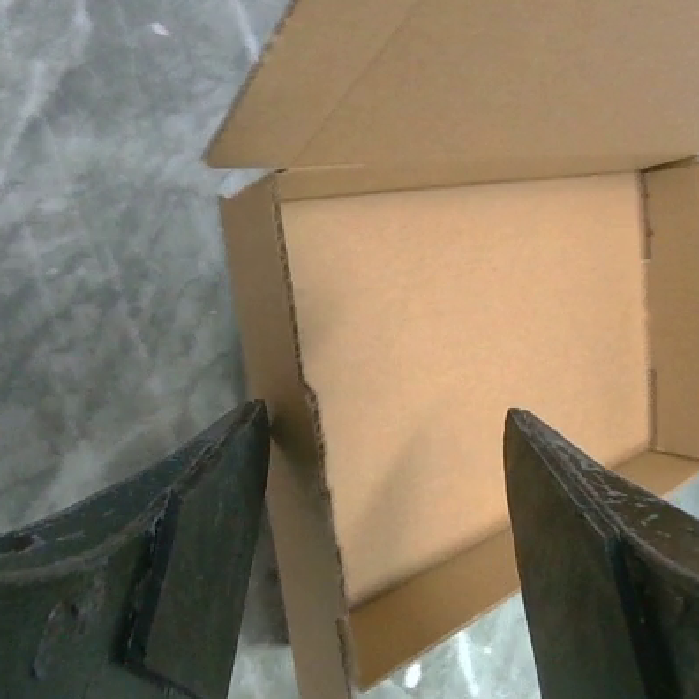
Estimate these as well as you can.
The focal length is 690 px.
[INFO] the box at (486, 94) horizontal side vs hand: Right
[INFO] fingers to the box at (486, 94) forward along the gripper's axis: 2.0 in
